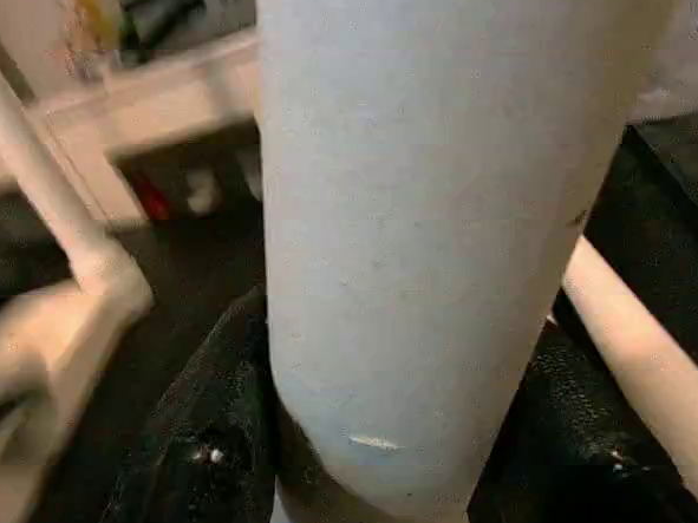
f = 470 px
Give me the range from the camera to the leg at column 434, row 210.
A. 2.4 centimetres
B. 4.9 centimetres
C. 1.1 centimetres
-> B
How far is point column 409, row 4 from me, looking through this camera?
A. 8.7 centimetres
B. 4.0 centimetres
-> B
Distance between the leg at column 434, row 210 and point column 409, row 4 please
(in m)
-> 0.020 metres
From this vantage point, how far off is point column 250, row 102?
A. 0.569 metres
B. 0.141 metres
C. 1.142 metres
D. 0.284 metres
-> A
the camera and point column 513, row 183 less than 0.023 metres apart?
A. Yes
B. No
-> B
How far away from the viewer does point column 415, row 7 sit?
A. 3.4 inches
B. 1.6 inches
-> B
